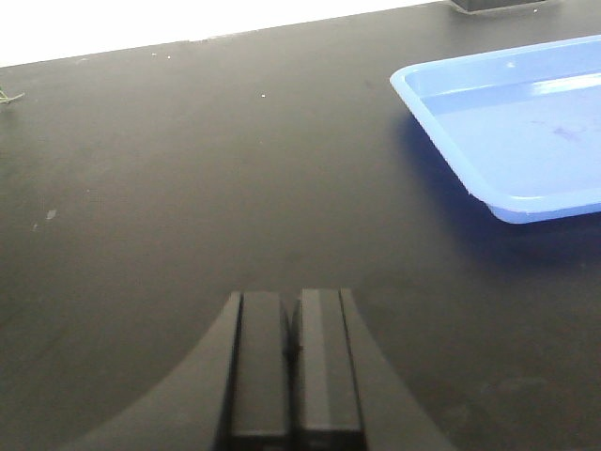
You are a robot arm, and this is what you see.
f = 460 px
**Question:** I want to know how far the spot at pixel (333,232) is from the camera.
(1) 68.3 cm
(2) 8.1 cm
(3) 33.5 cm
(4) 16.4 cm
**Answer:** 3

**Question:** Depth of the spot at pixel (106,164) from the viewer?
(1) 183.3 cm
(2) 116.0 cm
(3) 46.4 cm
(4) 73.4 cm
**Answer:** 3

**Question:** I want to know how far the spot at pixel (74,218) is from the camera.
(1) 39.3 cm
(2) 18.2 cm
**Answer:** 1

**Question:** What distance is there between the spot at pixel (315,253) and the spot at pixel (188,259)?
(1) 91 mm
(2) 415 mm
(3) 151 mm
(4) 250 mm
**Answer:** 1

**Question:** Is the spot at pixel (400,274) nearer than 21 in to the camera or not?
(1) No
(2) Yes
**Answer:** 2

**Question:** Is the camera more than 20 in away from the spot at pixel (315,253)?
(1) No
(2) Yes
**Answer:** 1

